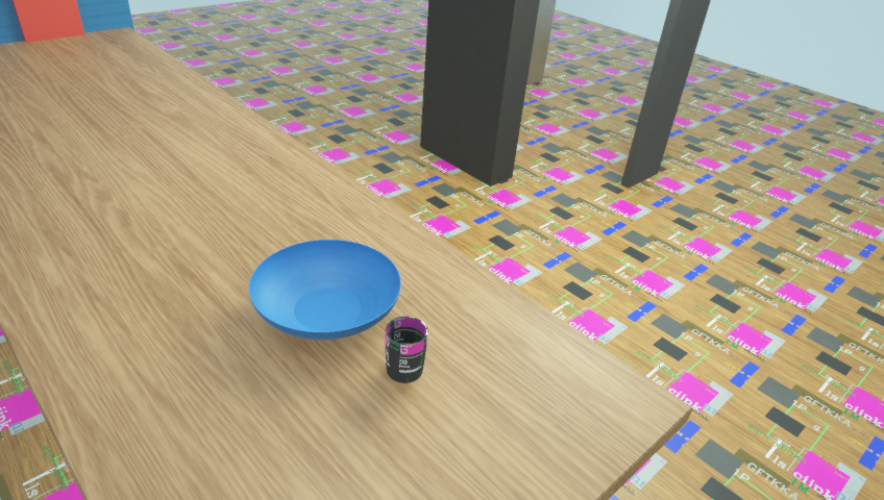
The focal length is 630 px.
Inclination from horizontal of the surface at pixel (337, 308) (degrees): 0°
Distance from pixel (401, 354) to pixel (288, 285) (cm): 23.9 cm
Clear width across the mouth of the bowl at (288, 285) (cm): 20.0 cm
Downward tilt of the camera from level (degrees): 35°
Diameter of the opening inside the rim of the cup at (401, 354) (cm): 4.8 cm
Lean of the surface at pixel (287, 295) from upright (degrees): 64°
